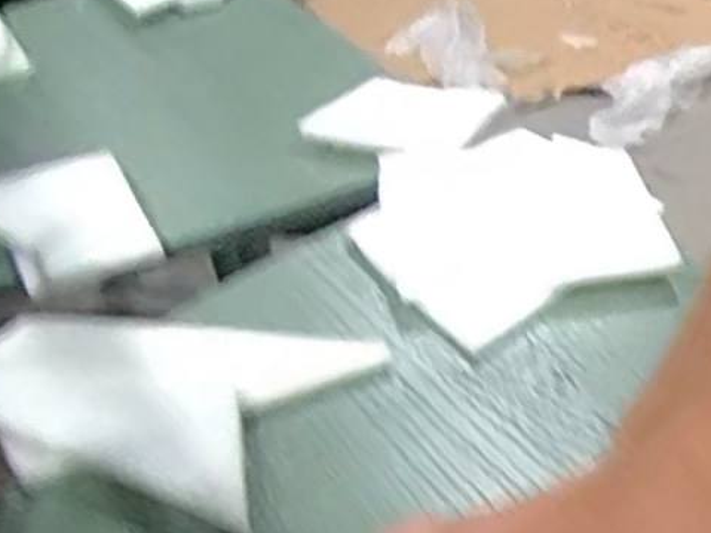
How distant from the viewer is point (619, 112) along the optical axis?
5.560 ft

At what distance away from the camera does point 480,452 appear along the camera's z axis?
1.567 ft

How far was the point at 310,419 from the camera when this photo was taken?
0.494 m

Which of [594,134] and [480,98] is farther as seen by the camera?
[594,134]

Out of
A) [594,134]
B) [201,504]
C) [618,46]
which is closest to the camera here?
[201,504]

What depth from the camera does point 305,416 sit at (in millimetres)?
494

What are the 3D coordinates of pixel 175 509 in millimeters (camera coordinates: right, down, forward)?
(-81, 110, 457)

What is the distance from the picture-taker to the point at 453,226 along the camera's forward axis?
23.09 inches

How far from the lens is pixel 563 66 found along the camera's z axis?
6.405 feet

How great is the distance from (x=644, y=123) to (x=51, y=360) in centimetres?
137.3

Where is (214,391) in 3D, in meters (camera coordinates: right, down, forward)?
(-0.069, 0.062, 0.501)

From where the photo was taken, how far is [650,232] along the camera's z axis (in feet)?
1.838

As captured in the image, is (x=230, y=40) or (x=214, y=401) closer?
(x=214, y=401)

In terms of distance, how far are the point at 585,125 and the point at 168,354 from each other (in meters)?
1.302

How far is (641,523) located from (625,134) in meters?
1.468

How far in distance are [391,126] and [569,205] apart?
0.130 meters

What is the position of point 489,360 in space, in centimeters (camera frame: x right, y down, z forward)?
(6.9, 4.8, 51.7)

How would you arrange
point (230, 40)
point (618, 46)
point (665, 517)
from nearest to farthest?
1. point (665, 517)
2. point (230, 40)
3. point (618, 46)

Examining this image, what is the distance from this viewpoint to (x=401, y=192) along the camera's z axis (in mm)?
604

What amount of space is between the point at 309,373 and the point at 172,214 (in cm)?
52.4

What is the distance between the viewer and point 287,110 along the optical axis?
1041 mm

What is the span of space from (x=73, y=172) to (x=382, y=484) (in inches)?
13.32

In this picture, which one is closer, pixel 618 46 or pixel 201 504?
pixel 201 504
